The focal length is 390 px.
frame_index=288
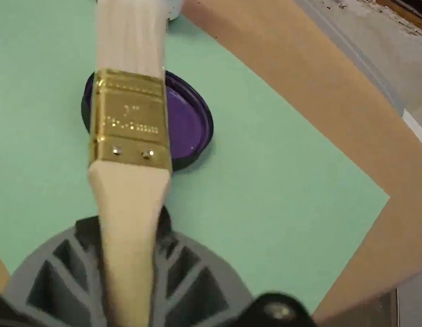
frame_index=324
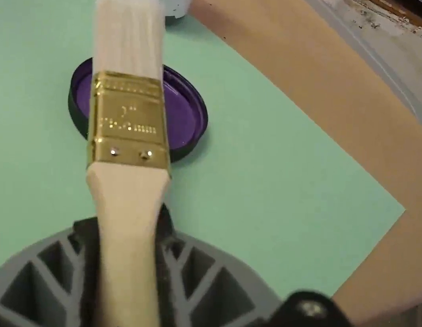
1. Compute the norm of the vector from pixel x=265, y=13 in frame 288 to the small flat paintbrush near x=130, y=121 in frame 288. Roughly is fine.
0.29 metres
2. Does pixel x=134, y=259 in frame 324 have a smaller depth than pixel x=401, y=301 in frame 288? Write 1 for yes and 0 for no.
1
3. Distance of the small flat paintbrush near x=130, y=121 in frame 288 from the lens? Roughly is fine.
0.13 metres
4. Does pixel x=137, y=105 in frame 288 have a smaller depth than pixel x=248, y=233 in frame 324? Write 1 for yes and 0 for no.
1
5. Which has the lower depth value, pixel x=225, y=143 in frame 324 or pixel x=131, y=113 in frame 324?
pixel x=131, y=113 in frame 324
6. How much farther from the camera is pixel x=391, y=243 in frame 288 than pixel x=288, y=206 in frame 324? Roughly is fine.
0.04 metres
